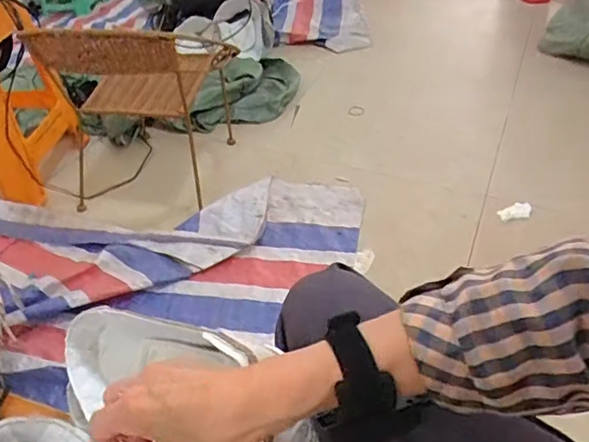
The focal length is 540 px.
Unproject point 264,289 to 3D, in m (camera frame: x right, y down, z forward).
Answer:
(-0.063, 0.136, 1.107)

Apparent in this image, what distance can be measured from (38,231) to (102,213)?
0.506 ft

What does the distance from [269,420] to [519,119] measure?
1.498 m

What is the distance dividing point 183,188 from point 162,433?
40.41 inches

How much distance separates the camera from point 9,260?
1184 millimetres

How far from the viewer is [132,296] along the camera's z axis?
106.3 cm

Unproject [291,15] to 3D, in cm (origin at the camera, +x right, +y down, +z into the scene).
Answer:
(-1.0, -78.2, 200.5)

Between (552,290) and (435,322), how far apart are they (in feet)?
0.219

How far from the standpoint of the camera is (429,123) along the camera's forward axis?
4.936 ft

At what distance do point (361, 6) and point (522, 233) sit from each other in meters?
1.360

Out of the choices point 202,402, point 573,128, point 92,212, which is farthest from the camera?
point 573,128

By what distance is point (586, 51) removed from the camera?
187.3 centimetres

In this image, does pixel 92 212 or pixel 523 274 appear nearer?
pixel 523 274

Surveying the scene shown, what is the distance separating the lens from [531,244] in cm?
131.3

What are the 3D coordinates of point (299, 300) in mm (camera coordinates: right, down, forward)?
(3, 70, 492)

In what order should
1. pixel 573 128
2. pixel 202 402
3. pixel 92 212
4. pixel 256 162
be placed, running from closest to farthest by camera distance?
1. pixel 202 402
2. pixel 92 212
3. pixel 256 162
4. pixel 573 128

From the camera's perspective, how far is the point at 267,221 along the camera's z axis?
4.147ft

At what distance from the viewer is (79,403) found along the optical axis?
50.9 centimetres

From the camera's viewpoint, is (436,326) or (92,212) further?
(92,212)

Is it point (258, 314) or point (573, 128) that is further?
point (573, 128)

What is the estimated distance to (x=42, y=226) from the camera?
124.6cm

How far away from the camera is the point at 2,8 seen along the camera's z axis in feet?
3.646

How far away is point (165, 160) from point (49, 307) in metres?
0.533
